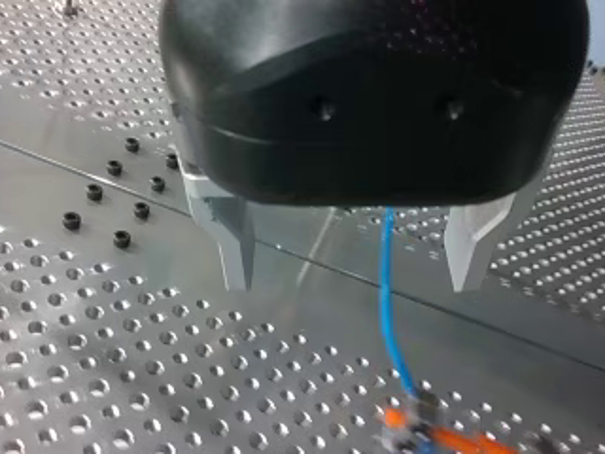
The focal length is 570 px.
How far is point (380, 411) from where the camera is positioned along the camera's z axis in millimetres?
318

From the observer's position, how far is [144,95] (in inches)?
18.47

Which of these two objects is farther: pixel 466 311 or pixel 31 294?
pixel 466 311

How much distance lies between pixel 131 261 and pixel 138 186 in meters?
0.070

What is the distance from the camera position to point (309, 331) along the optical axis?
0.343 m

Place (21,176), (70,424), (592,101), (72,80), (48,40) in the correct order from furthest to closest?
(592,101) > (48,40) > (72,80) > (21,176) > (70,424)

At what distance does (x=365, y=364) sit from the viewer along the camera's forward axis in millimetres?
341

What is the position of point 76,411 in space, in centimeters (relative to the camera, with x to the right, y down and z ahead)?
(-10.3, 8.4, 26.2)

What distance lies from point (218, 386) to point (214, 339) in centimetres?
2.9

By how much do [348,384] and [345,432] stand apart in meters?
0.030

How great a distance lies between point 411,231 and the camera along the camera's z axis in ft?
1.491

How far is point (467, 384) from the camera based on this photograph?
0.354m

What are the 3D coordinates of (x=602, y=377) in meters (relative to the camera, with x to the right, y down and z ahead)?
(0.210, 0.106, 0.401)

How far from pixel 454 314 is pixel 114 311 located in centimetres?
22.7

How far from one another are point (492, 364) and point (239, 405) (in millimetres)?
178

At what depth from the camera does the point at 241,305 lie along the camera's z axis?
0.341 m

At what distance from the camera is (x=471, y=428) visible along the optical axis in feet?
1.081

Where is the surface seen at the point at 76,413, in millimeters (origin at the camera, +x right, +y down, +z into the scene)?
(-103, 85, 262)

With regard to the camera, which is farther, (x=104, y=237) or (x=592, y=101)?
(x=592, y=101)

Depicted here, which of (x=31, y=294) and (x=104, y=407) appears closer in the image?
(x=104, y=407)

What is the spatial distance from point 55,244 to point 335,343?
17.1 centimetres

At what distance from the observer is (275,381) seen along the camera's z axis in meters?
0.312

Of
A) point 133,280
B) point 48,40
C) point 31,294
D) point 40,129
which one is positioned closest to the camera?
point 31,294
